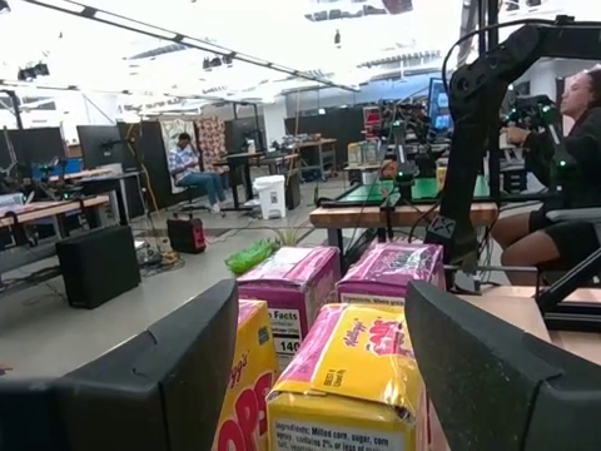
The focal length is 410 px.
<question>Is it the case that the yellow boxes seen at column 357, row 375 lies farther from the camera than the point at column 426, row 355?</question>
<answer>Yes.</answer>
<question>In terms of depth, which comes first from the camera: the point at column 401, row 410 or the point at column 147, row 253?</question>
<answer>point at column 401, row 410</answer>
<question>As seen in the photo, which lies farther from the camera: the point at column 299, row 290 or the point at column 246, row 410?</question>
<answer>point at column 299, row 290</answer>
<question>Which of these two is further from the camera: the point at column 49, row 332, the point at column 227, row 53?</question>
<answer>point at column 227, row 53</answer>
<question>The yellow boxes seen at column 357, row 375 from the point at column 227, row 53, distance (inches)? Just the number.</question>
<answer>225.4</answer>
